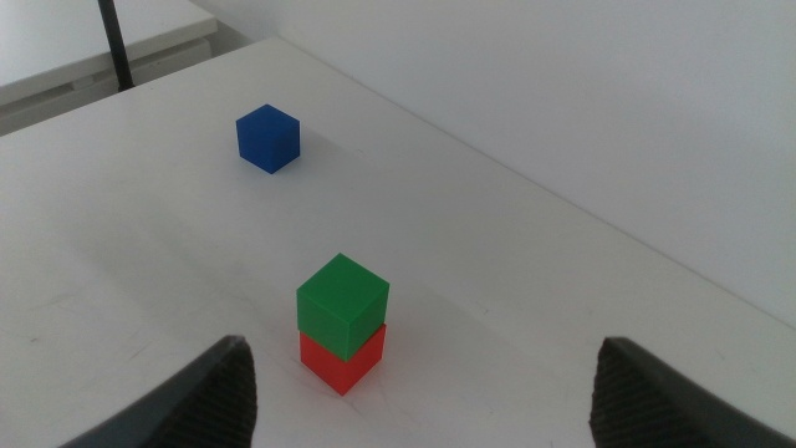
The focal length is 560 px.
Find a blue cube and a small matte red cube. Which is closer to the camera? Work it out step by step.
Blue cube: pixel (266, 126), depth ~ 62.9 cm
Small matte red cube: pixel (338, 372), depth ~ 45.8 cm
Compare the depths: 45.8 < 62.9
Closer to the camera: small matte red cube
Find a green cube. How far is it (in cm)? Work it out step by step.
Pixel: (341, 296)
Edges: (316, 340), (366, 269)
Span in pixels = sqrt((366 - 316)**2 + (340 - 269)**2) = 87 px
Physical span ~ 6.8 cm
Depth = focal length * physical span / span in pixels = 560 * 6.8 / 87 = 43.8 cm
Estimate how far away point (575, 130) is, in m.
0.641
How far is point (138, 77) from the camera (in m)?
0.872
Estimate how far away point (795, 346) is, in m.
0.573
